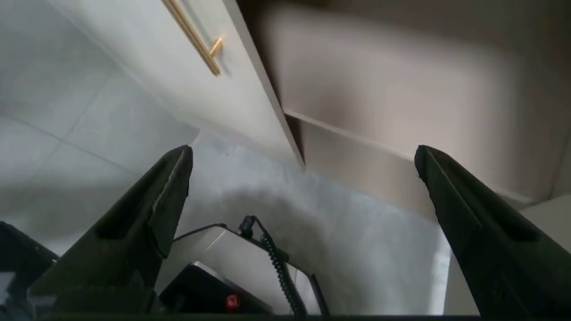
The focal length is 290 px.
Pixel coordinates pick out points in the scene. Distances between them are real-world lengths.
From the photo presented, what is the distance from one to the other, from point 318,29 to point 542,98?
37.8 cm

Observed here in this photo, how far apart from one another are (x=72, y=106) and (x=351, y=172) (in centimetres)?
64.0

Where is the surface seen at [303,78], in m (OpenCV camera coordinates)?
(0.034, -0.154, 0.541)

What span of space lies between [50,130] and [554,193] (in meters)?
0.840

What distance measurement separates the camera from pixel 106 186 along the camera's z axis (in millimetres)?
741

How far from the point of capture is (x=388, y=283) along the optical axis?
737 millimetres

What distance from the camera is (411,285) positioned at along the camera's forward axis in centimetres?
72.0

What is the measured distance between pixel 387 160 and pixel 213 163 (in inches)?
21.72

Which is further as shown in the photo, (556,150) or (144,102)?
(144,102)

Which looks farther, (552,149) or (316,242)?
(316,242)

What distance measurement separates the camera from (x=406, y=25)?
51.8cm

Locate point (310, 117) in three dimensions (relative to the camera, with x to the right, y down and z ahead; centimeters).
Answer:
(4.5, -7.7, 51.5)

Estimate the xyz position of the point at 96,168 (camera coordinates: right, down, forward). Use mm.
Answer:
(-455, 19, 696)

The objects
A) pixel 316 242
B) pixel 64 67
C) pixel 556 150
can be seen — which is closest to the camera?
pixel 556 150

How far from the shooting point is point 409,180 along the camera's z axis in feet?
2.285

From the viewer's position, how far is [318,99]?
1.711 feet

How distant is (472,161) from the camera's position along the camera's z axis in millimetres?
424

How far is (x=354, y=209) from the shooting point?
0.807 meters

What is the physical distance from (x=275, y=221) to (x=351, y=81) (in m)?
0.500

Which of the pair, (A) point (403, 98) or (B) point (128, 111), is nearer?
(A) point (403, 98)

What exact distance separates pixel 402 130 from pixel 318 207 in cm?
42.5

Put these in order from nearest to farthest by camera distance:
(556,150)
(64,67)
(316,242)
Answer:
1. (556,150)
2. (64,67)
3. (316,242)

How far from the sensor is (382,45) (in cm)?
52.1
